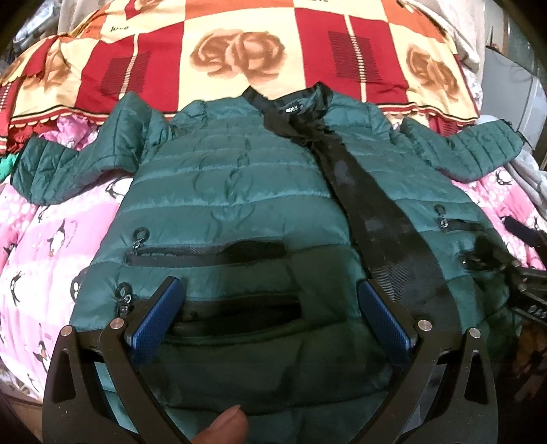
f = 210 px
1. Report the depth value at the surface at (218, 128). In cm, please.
Around 28.8 centimetres
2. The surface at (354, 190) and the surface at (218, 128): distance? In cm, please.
Around 22.1 centimetres
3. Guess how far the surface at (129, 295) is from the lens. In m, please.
Around 0.104 metres
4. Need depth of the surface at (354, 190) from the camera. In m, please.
Around 0.174 metres
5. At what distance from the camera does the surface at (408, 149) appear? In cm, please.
Around 30.1 centimetres
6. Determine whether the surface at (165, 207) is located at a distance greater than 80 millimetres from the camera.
Yep
